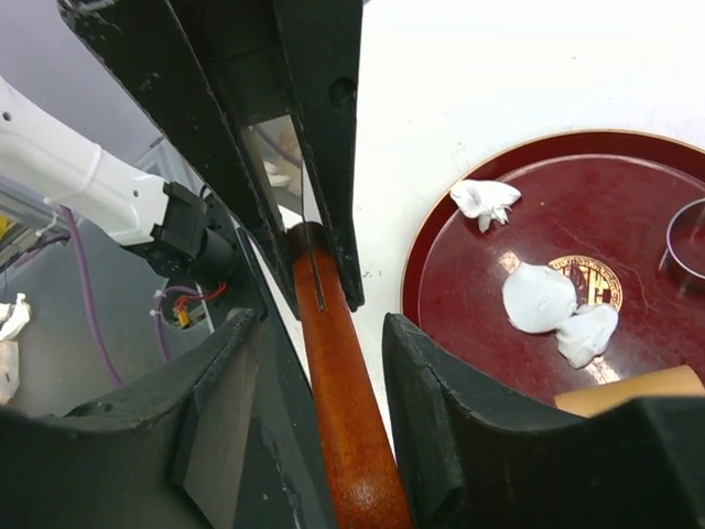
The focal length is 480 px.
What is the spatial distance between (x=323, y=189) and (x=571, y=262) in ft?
1.155

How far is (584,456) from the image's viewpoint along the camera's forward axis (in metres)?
0.043

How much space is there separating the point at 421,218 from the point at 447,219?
32mm

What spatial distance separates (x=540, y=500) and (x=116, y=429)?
0.049 m

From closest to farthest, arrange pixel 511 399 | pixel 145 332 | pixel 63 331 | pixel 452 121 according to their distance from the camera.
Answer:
pixel 511 399, pixel 452 121, pixel 145 332, pixel 63 331

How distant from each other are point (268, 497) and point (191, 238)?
273 mm

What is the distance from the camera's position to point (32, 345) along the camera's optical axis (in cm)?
70.8

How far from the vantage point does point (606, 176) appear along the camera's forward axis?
0.450 m

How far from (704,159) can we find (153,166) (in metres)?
0.698

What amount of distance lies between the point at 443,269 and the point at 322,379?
382 mm

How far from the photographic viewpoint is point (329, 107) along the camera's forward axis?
0.430 feet

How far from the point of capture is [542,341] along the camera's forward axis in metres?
0.419

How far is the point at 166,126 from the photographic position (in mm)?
120

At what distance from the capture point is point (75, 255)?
0.743 m

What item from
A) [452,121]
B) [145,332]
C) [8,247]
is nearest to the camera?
[452,121]

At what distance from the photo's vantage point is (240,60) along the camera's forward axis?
4.93 inches

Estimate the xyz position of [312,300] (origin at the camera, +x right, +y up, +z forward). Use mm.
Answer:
(-12, -10, 139)

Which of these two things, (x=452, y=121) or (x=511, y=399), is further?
(x=452, y=121)

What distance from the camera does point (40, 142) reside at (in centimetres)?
35.8

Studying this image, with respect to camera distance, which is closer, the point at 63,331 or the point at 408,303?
the point at 408,303

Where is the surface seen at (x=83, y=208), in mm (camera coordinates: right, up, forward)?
(-241, 50, 413)

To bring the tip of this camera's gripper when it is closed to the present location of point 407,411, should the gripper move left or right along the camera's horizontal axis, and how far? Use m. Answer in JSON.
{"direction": "right", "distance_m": 0.023}

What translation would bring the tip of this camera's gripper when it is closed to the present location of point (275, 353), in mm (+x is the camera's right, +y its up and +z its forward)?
(-75, -80, 379)

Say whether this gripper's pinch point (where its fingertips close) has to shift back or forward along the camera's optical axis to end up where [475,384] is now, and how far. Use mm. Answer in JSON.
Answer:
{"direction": "back", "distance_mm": 58}

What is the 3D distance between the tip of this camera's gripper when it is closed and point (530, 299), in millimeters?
329

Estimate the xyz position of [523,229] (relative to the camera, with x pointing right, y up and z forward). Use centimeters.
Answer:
(16.3, 3.3, 46.4)

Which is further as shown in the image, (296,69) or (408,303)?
(408,303)
